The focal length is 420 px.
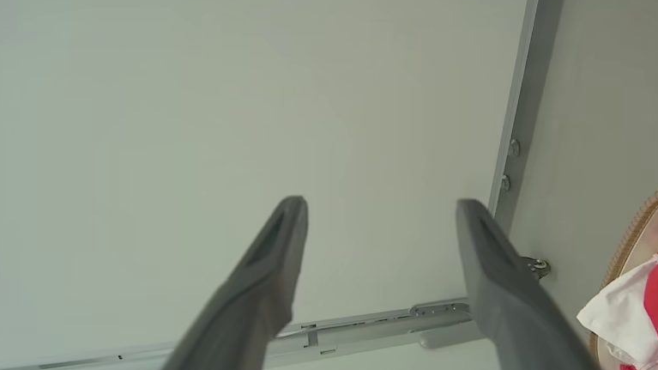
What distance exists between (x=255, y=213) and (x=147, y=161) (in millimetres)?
215

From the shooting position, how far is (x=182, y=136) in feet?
2.503

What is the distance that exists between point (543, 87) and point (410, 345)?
0.624 m

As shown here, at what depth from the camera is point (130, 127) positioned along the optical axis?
74.1 cm

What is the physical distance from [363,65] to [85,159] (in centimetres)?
50.3

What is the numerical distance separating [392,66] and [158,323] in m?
0.784

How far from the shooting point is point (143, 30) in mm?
673

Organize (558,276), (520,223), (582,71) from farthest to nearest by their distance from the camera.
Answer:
(520,223) > (558,276) > (582,71)

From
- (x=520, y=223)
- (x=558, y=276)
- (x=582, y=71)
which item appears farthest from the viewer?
(x=520, y=223)

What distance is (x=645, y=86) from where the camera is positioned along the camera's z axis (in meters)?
0.552

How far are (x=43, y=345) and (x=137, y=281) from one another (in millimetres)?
315

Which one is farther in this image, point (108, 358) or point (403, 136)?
point (108, 358)

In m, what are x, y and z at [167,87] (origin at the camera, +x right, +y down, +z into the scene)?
(-0.260, -0.159, 0.718)

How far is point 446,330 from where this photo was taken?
94.2 centimetres

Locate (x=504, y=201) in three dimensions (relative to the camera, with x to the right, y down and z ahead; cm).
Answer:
(42.3, 3.7, 97.5)

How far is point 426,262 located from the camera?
0.993 m

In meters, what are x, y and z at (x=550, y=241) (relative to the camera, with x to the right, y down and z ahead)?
(0.454, 0.114, 0.814)

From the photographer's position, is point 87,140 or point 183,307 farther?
point 183,307

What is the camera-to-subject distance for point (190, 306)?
97.9cm

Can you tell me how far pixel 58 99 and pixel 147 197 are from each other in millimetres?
213

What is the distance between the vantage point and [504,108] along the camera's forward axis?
78.7 cm

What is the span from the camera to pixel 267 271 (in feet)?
0.290

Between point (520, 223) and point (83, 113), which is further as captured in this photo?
point (520, 223)
